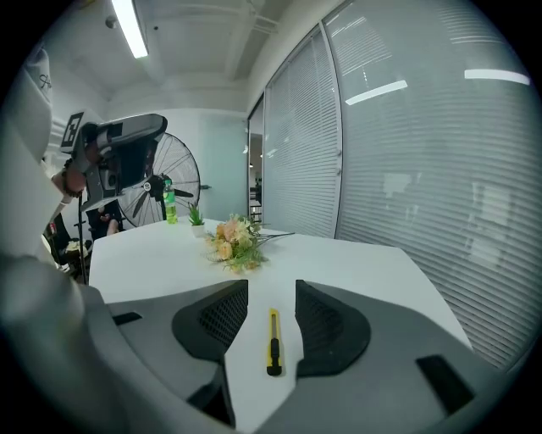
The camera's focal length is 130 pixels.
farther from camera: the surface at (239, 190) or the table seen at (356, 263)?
surface at (239, 190)
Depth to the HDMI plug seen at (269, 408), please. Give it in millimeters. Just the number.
not found
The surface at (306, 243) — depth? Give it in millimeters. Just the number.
422
